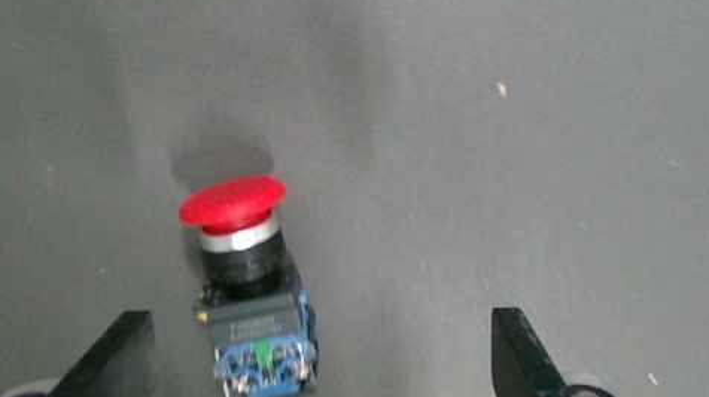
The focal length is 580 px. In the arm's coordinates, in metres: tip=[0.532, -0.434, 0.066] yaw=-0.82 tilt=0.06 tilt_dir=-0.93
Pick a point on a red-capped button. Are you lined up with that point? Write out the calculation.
Red-capped button: at (248, 280)
Spot straight below the gripper: (326, 264)
Offset right in the picture ≈ -0.028 m
Offset up in the picture ≈ 0.005 m (as if seen from straight overhead; perspective puts the point's pixel below the landing spot)
Picture right, in the arm's axes = (cos(yaw), sin(yaw)) = (cos(-0.82), sin(-0.82)) = (0.682, -0.731)
Picture up, in the arm's axes = (-sin(yaw), cos(yaw)) = (0.731, 0.682)
Move = offset right × picture right + offset up × picture up = -0.028 × (0.682, -0.731) + 0.005 × (0.731, 0.682) = (-0.015, 0.024) m
Goal = tip + move = (0.532, -0.434) + (-0.015, 0.024) = (0.517, -0.410) m
Distance to move = √((-0.015)² + 0.024²) = 0.028 m
Lined up (within 0.02 m)? 0.028 ≥ 0.02, so no
